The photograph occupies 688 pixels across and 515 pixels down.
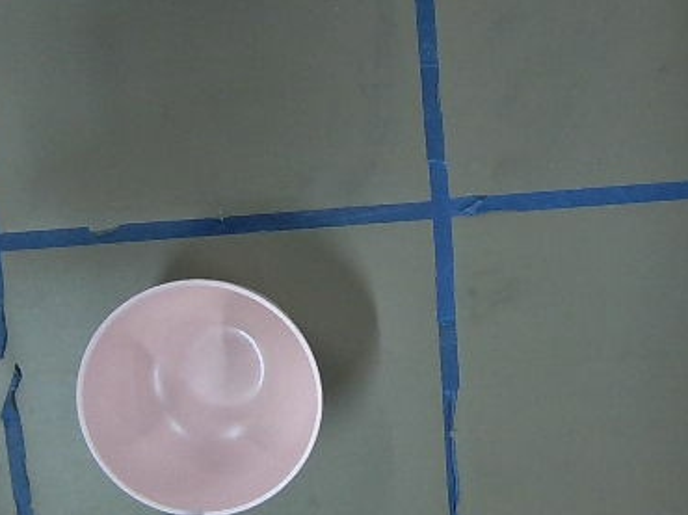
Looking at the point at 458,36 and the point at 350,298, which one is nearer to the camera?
the point at 458,36

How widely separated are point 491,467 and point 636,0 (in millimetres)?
264

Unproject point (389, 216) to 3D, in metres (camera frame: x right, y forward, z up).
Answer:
(0.024, 0.461, 0.022)

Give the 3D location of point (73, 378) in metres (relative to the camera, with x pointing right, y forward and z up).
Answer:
(-0.148, 0.488, -0.066)

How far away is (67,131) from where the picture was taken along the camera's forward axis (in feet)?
1.516

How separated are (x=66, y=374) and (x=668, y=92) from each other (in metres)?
0.359

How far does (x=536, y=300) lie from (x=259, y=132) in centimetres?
17.3

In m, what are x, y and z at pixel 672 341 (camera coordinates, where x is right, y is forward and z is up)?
(0.179, 0.463, -0.046)

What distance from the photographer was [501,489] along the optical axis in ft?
1.586

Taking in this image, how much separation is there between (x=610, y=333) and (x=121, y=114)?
0.940 feet

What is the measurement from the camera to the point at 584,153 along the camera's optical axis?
0.449 metres

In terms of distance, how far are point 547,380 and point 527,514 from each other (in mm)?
78

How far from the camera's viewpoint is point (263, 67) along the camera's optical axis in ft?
1.479

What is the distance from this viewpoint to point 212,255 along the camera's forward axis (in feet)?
1.548

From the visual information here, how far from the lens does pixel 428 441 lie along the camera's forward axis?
1.582 feet

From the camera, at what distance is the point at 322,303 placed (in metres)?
0.473

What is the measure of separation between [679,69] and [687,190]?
2.52 inches

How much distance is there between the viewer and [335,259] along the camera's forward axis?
468 millimetres

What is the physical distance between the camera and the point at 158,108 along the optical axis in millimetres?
458

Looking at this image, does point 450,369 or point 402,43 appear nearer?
point 402,43

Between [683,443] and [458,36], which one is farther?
[683,443]
